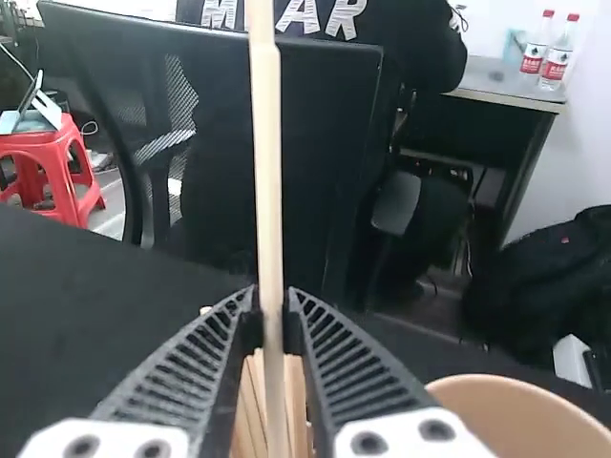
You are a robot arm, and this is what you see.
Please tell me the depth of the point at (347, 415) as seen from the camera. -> Looks like 3.3 in.
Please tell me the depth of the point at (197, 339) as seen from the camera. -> Looks like 4.1 in.
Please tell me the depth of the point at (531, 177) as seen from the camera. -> Looks like 56.7 in.
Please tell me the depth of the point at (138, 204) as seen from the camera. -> Looks like 31.3 in.
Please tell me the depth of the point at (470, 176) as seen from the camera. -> Looks like 62.3 in.
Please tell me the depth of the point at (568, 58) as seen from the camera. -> Looks like 48.8 in.
